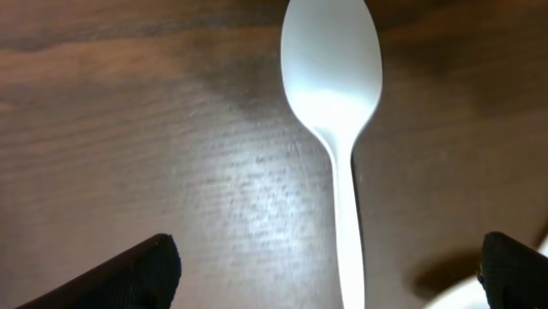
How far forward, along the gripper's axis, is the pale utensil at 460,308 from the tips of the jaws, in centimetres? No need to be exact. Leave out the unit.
4

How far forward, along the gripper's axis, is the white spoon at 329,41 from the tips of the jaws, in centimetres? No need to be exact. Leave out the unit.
5

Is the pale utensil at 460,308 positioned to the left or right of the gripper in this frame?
right

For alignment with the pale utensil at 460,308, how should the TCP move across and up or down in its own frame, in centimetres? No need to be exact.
right by 7; down by 8

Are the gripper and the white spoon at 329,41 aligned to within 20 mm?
Nope.

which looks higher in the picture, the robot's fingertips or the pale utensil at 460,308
The robot's fingertips.

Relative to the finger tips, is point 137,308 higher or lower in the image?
Lower.

